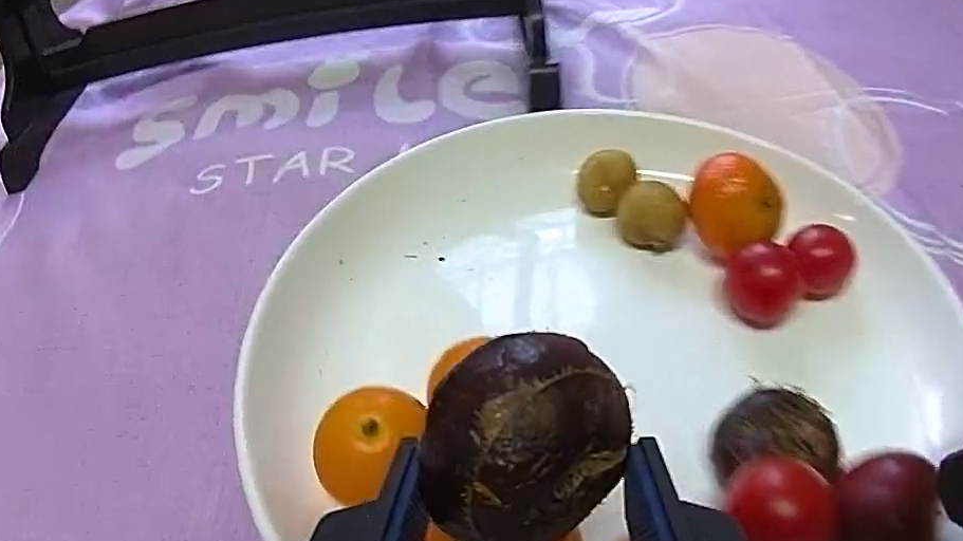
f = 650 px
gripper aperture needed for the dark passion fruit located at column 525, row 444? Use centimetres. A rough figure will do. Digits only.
4
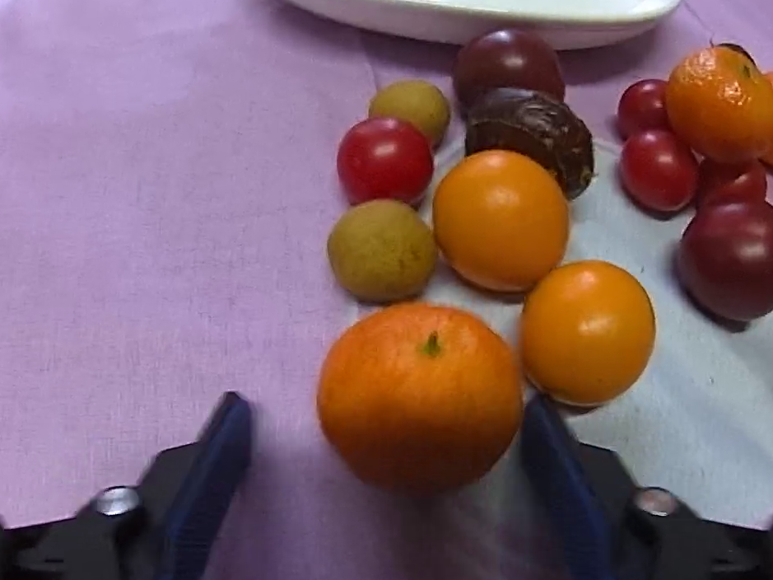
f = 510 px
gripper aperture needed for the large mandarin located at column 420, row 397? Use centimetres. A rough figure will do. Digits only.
4
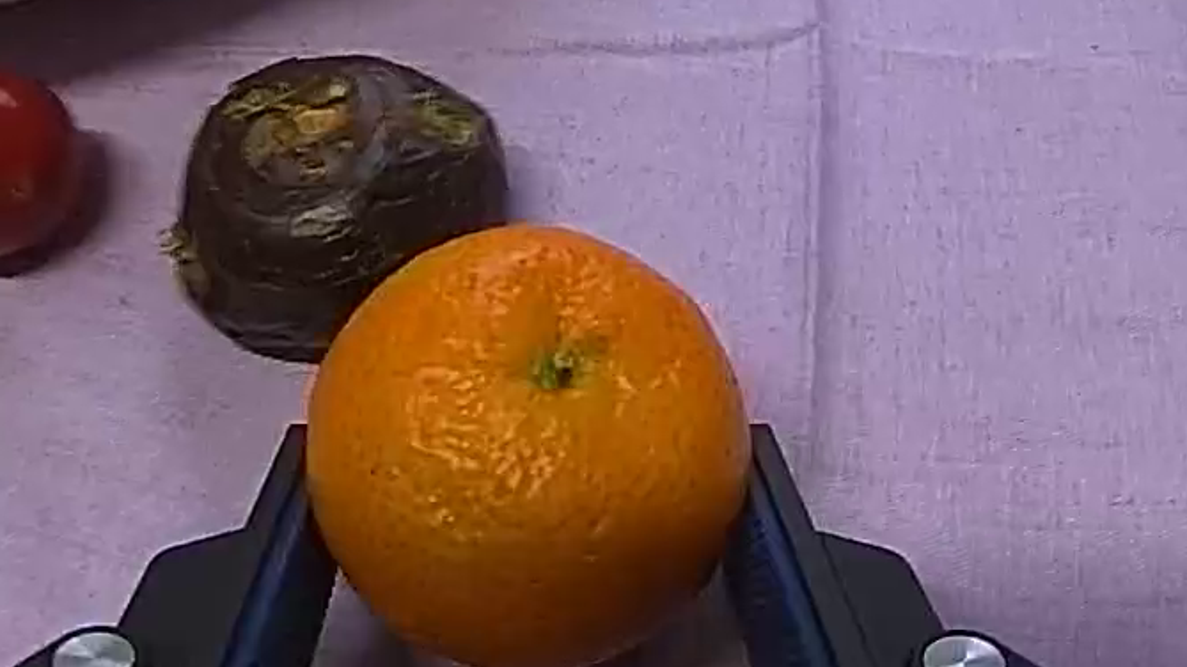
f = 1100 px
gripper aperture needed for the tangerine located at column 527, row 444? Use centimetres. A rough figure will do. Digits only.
4
